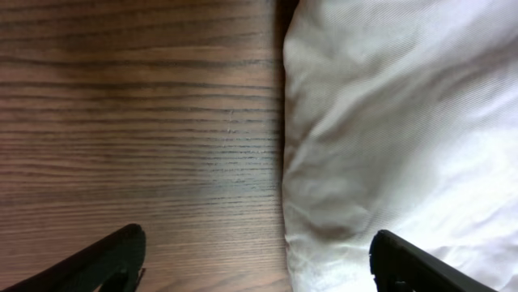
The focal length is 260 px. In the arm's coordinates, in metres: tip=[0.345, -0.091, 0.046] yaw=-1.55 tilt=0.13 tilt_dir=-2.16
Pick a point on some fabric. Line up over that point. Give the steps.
Fabric: pixel (401, 65)
Going straight down, the gripper lands at: (246, 154)
Offset right in the image ≈ 0.076 m
Offset up in the image ≈ 0.047 m
Image right, in the arm's axes = (cos(yaw), sin(yaw)) = (cos(-1.55), sin(-1.55)) = (0.021, -1.000)
Image up, in the arm's axes = (-sin(yaw), cos(yaw)) = (1.000, 0.021)
Move = offset right × image right + offset up × image up = 0.076 × (0.021, -1.000) + 0.047 × (1.000, 0.021) = (0.049, -0.075) m
Target = tip + move = (0.345, -0.091) + (0.049, -0.075) = (0.394, -0.166) m
Length of the move = √(0.049² + (-0.075)²) = 0.090 m
Already lined up (within 0.02 m)? 0.090 ≥ 0.02, so no
